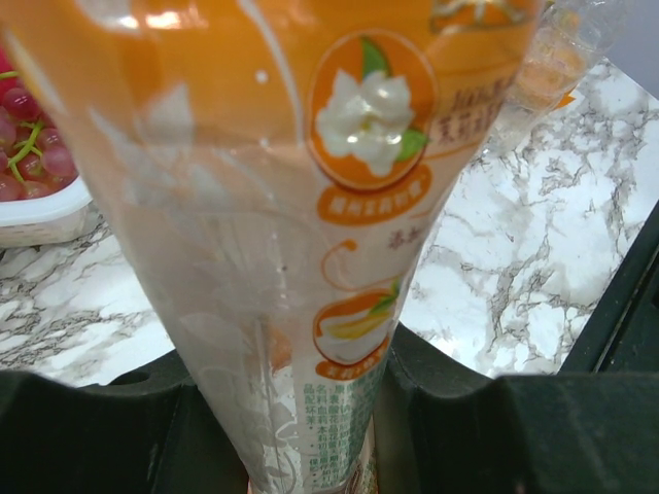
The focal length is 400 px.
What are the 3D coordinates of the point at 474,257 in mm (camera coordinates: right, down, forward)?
(138, 6, 392)

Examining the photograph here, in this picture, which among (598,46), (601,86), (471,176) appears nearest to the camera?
(598,46)

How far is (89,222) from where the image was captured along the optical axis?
31.3cm

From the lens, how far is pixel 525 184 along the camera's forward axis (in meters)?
0.452

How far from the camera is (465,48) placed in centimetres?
4.3

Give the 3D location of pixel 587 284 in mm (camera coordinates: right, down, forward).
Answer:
(264, 34, 414)

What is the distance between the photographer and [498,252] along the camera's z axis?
1.319 feet

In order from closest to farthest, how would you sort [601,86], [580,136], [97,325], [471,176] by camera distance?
1. [97,325]
2. [471,176]
3. [580,136]
4. [601,86]

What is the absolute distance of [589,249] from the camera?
0.435m

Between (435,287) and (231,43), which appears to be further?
(435,287)

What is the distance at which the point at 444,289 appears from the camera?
1.208 feet

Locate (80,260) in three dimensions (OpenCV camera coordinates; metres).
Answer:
(-0.188, 0.007, 0.299)

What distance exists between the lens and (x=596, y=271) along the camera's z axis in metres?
0.425

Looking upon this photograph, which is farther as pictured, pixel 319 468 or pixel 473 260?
pixel 473 260

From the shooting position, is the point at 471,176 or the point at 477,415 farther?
the point at 471,176

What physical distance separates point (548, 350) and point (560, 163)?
24.0 cm

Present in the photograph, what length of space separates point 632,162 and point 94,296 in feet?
2.055

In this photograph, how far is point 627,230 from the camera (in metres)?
0.463

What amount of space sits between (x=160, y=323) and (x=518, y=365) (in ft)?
0.992

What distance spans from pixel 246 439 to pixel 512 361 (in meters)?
0.336

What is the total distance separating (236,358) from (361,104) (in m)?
0.042

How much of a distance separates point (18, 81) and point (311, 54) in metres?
0.290

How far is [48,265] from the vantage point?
0.292m
